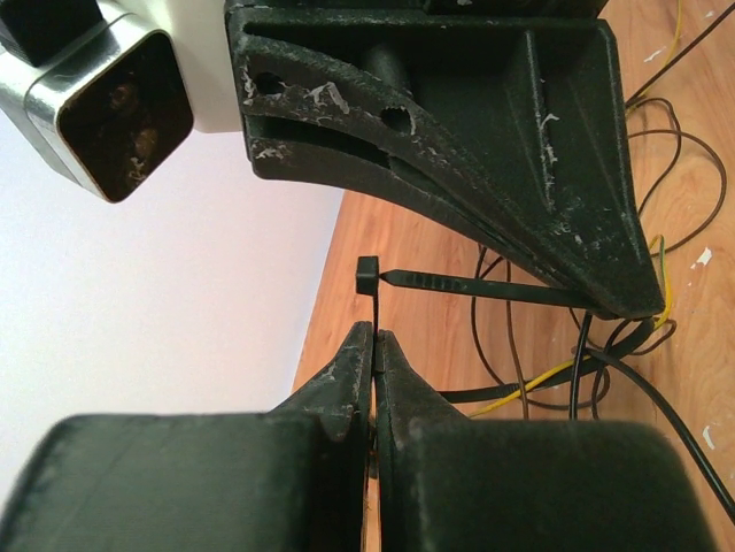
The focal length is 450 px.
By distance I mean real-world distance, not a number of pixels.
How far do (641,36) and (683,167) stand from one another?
0.128 m

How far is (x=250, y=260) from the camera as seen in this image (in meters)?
0.682

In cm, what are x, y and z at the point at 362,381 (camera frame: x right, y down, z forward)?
(-0.3, 2.1, 9.6)

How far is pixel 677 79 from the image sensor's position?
0.268 meters

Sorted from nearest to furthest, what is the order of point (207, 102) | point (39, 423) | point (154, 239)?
point (207, 102) < point (39, 423) < point (154, 239)

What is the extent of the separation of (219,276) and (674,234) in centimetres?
56.6

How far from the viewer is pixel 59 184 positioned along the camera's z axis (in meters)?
0.575

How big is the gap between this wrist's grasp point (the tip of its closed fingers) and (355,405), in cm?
6.8

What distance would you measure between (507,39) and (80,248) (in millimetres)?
609

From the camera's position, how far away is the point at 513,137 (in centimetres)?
11.9

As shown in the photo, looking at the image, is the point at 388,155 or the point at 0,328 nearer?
the point at 388,155

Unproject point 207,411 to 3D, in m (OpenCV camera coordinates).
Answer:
(-0.220, 0.172, 0.586)

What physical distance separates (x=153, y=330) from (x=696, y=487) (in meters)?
0.582

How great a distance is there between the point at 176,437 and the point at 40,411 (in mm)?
604

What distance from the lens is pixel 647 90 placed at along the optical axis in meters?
0.284

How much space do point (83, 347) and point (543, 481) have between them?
2.056 feet

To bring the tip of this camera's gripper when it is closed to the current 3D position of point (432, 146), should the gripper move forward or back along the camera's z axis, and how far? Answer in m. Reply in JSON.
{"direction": "back", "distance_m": 0.040}

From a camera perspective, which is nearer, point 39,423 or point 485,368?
point 485,368

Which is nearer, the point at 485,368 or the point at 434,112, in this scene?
the point at 434,112

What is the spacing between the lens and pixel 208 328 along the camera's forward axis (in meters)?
0.619

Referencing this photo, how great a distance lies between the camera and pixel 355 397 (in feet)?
0.283

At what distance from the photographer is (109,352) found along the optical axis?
550 mm

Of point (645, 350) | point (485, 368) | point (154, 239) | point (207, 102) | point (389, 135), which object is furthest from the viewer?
point (154, 239)

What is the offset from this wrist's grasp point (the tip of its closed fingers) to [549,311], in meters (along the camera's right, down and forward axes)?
(0.112, 0.001, 0.136)

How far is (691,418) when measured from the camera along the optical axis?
192 mm

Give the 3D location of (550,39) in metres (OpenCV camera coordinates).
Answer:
(0.047, -0.065, 0.119)

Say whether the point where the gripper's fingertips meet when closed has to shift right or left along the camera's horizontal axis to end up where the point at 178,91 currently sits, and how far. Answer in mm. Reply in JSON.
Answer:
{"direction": "left", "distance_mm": 61}
